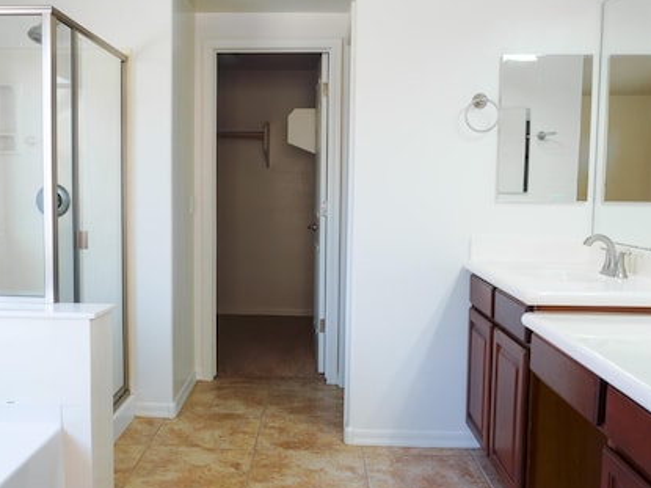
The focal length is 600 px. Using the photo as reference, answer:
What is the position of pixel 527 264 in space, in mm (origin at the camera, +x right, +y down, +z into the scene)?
(857, 87, 2655)

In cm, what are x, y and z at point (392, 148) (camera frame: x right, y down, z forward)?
(29, -42, 269)

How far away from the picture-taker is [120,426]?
280 cm

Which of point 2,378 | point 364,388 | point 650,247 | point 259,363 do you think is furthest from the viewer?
point 259,363

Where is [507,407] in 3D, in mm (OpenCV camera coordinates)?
(632, 572, 2171)

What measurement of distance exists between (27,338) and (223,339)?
2763 mm

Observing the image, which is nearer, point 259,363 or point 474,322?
point 474,322

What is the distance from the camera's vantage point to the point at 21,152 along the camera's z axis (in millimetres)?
2455

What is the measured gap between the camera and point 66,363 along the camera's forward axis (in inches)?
73.4

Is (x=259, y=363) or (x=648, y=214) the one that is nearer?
(x=648, y=214)

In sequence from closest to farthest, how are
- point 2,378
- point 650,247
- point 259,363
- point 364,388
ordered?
point 2,378 → point 650,247 → point 364,388 → point 259,363

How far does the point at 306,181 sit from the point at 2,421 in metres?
3.96

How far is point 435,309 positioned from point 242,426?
111cm

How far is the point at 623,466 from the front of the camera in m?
1.29

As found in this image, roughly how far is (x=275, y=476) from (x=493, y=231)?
1.41m

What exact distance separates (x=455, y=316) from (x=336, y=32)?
5.84 feet

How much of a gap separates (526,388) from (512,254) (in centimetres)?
86

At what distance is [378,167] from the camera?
269cm

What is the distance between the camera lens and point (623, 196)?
252 centimetres

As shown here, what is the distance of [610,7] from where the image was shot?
2.63 metres

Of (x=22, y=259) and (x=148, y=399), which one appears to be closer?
(x=22, y=259)

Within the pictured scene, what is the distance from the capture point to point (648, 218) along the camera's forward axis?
92.8 inches

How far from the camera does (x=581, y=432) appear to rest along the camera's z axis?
6.33 feet
